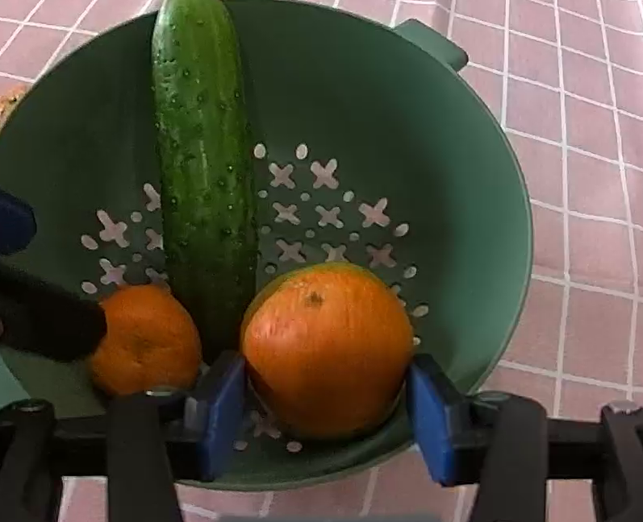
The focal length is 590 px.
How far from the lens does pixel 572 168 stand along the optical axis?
12.58 inches

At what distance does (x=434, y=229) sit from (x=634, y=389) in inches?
5.01

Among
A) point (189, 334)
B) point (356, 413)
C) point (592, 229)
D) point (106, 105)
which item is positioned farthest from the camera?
point (592, 229)

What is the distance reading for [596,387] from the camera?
0.26m

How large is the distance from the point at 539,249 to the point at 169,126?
187 millimetres

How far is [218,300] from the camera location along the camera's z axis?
0.742ft

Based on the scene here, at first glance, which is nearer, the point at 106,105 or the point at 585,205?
the point at 106,105

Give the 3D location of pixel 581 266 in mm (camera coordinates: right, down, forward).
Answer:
(132, 4, 289)

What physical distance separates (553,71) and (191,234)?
26.6 cm

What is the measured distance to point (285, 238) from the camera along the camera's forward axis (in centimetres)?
28.1

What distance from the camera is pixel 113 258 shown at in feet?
0.87

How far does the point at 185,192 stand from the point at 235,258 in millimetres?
31

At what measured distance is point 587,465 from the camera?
0.09m

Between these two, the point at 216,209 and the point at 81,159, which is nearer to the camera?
the point at 216,209

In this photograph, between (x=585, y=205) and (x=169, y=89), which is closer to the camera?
(x=169, y=89)

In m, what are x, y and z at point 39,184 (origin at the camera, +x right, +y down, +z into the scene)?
(-0.111, -0.029, 0.219)

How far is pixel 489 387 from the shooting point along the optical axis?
10.02 inches

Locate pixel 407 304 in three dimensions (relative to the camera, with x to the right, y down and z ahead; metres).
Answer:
(0.037, 0.019, 0.265)

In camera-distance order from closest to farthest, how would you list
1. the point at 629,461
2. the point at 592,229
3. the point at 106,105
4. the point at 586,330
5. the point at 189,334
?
1. the point at 629,461
2. the point at 189,334
3. the point at 106,105
4. the point at 586,330
5. the point at 592,229

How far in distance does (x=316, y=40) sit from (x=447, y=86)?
2.42 inches

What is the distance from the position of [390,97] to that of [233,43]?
0.237 ft

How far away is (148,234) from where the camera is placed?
0.900ft

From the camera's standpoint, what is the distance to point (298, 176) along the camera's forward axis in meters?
0.29
